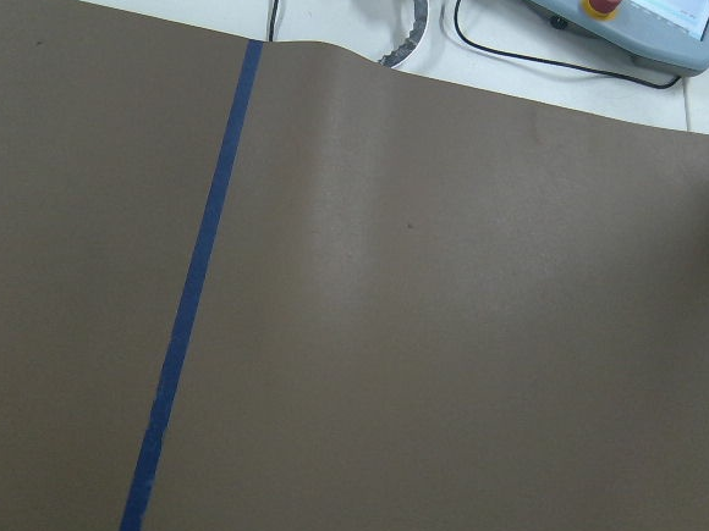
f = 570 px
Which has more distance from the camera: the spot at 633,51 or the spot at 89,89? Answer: spot at 633,51
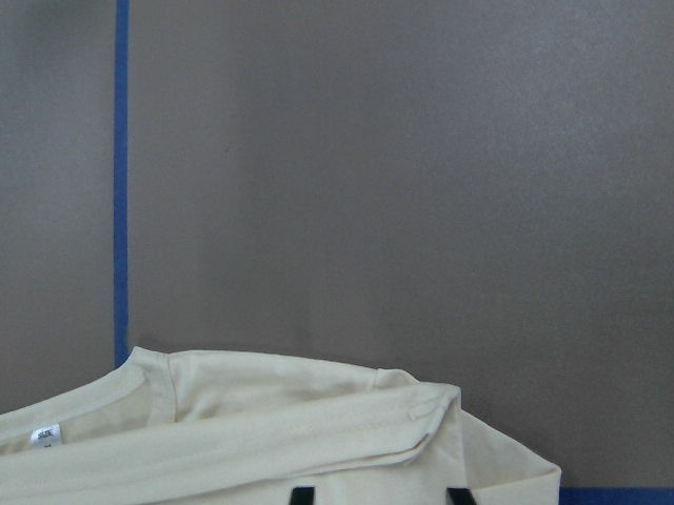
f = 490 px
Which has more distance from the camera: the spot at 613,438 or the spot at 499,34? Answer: spot at 499,34
